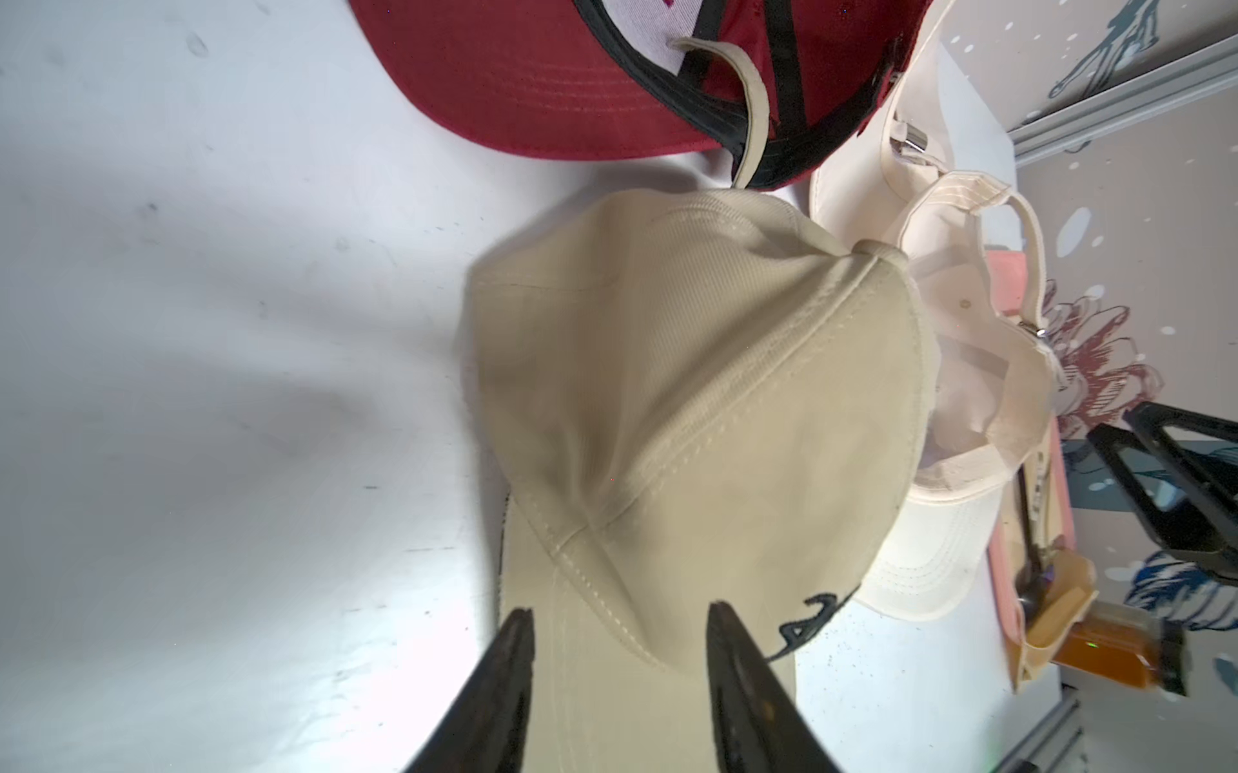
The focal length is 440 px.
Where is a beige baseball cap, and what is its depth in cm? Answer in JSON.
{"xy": [707, 355], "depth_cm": 12.4}
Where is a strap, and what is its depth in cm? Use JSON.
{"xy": [728, 52], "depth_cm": 20.7}
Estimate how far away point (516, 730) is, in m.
0.079
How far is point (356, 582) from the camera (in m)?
0.137
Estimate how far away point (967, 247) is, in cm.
32.8
